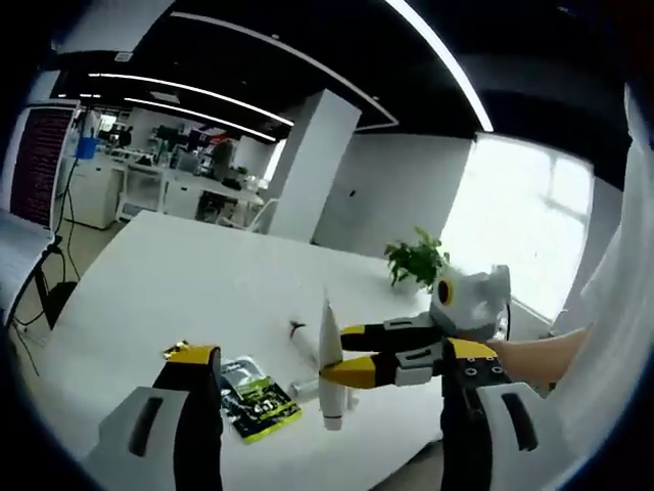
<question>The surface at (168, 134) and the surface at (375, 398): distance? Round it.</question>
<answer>606 cm</answer>
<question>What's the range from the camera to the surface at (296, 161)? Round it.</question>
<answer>275 cm</answer>
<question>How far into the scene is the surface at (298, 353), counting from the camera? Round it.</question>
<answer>43 cm</answer>
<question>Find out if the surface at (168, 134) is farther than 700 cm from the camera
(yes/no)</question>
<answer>no</answer>
